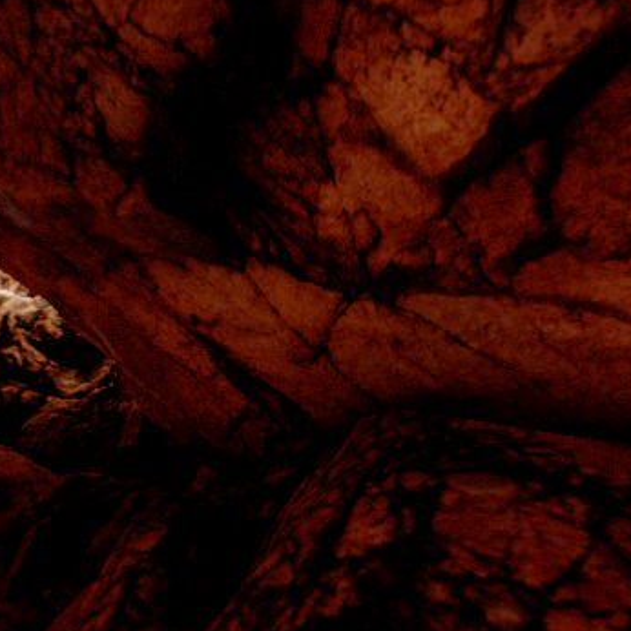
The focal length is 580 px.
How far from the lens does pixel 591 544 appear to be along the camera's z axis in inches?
163

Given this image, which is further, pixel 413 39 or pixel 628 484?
pixel 413 39

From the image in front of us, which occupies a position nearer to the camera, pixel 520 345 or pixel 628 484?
pixel 628 484

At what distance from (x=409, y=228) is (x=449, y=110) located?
1.43 metres

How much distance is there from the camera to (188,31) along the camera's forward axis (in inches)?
218

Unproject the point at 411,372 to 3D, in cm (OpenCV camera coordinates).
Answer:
(122, 74, 728)

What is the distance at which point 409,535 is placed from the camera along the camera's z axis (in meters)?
4.56

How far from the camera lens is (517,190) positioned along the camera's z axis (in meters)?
5.45

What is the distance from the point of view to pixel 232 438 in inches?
452

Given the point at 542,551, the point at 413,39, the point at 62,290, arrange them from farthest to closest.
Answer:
the point at 62,290 → the point at 413,39 → the point at 542,551

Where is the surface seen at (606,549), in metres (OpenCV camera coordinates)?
(2.13, 1.72, 4.07)

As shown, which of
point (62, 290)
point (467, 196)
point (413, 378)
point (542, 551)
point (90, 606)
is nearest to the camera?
point (542, 551)

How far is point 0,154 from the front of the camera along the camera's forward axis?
25.8 ft

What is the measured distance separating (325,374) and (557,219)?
4043 millimetres

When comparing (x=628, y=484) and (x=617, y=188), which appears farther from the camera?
(x=617, y=188)

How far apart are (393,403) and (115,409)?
28073 millimetres

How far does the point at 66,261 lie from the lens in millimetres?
9921

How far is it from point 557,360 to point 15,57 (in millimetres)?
6914

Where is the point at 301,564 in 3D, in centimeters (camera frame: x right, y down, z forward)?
(-10, 208, 476)

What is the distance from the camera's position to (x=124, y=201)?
298 inches

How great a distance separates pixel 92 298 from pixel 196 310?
2.49 meters

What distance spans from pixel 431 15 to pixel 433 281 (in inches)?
106

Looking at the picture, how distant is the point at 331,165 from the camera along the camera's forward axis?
20.1ft
